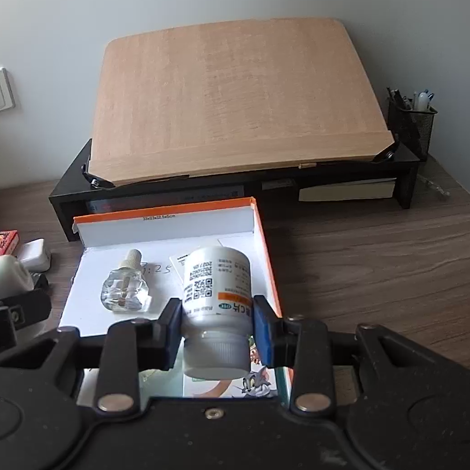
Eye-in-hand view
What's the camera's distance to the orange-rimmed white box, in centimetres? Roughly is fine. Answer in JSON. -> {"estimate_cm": 41}
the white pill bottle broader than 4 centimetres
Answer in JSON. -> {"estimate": false}
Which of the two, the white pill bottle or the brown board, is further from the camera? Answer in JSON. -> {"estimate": "brown board"}
